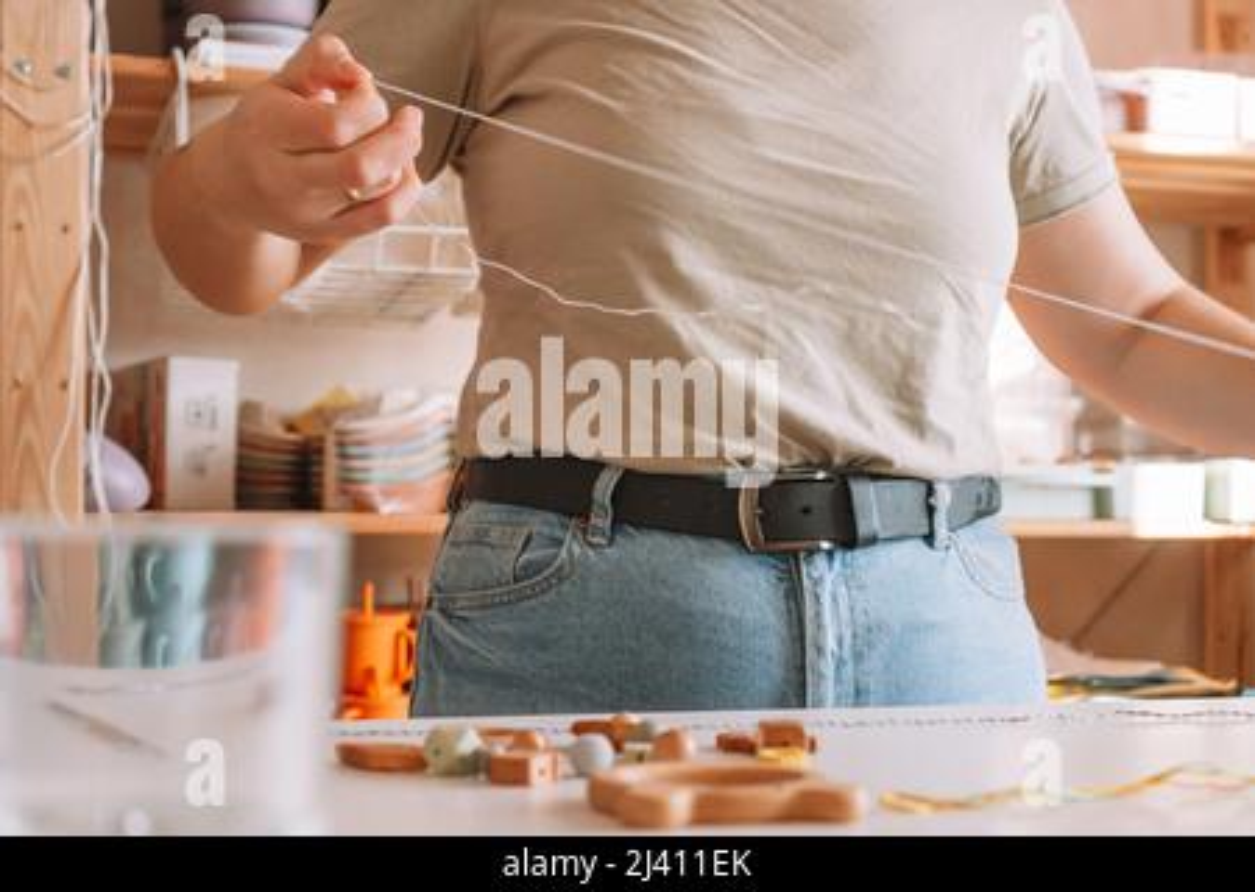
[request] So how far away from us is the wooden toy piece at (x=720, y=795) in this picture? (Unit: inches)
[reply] 43.2 in.
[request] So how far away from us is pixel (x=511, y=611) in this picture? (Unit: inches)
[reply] 59.5 in.
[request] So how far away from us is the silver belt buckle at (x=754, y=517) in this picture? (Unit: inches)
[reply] 58.6 in.
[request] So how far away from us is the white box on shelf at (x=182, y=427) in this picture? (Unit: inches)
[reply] 99.9 in.
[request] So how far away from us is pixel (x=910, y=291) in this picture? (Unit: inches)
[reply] 61.8 in.
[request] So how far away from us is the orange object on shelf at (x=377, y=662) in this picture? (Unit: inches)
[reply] 99.7 in.
